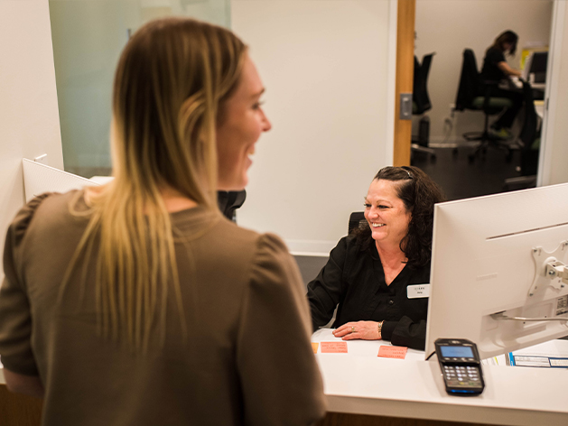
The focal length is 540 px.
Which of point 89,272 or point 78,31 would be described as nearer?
point 89,272

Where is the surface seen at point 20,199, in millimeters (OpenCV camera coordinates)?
(-972, -52, 1963)

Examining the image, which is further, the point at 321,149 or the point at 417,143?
the point at 417,143

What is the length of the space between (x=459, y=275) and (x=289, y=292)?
0.76 metres

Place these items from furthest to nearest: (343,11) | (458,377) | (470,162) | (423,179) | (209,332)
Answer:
(470,162) > (343,11) > (423,179) > (458,377) > (209,332)

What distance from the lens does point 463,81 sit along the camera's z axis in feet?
21.5

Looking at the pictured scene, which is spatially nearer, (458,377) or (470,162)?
(458,377)

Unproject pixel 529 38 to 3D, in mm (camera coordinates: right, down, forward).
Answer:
(3322, -2364, 7283)

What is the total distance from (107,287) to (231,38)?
344 mm

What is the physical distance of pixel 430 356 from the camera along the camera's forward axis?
1345mm

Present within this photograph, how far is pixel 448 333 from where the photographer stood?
4.34 ft

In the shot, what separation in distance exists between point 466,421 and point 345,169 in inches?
118

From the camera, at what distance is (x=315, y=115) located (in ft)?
13.2

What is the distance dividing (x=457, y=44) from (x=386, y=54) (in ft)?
13.8

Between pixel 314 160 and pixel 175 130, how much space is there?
3504 millimetres

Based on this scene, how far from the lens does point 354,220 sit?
7.30 feet

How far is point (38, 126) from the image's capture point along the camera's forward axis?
2118 millimetres

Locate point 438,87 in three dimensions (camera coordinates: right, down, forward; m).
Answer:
(2.21, -1.80, 7.68)

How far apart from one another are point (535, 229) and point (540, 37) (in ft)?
22.9

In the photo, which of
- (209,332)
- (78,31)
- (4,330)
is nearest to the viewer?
(209,332)

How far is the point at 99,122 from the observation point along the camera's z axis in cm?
298

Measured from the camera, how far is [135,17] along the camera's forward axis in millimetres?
3160

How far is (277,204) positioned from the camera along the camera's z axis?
4.26 m
